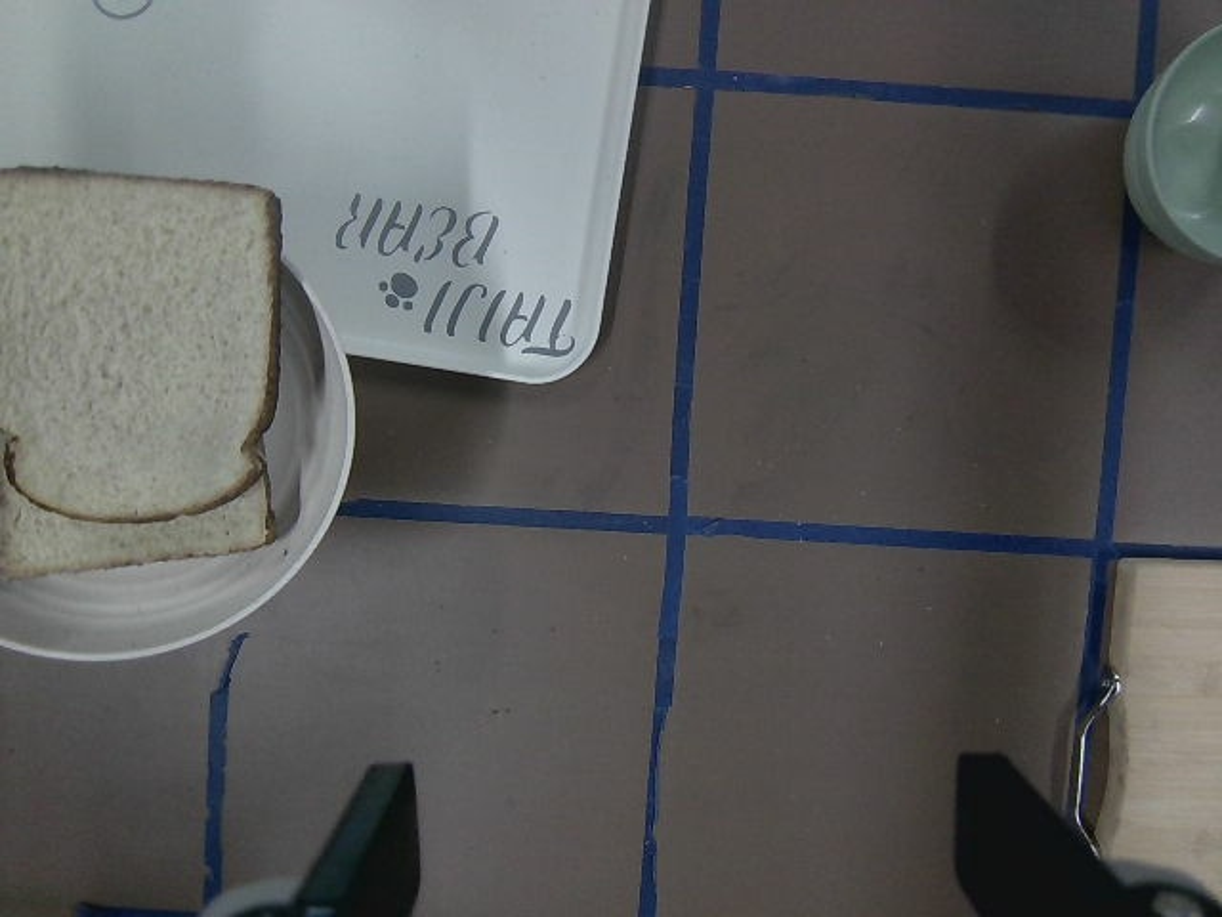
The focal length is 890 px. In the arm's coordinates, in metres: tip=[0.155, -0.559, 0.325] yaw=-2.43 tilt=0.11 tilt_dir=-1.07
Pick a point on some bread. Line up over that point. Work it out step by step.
Bread: pixel (138, 281)
Spot straight below the gripper: (626, 561)
Offset right in the picture ≈ -0.174 m
Offset up in the picture ≈ 0.122 m
Picture right, in the arm's axes = (cos(yaw), sin(yaw)) = (cos(-2.43), sin(-2.43)) = (-0.757, -0.653)
Picture up, in the arm's axes = (-sin(yaw), cos(yaw)) = (0.653, -0.757)
Move = offset right × picture right + offset up × picture up = -0.174 × (-0.757, -0.653) + 0.122 × (0.653, -0.757) = (0.211, 0.021) m
Target = tip + move = (0.155, -0.559) + (0.211, 0.021) = (0.366, -0.538) m
Length of the move = √(0.211² + 0.021²) = 0.212 m
Already lined up (within 0.02 m)? 0.212 ≥ 0.02, so no
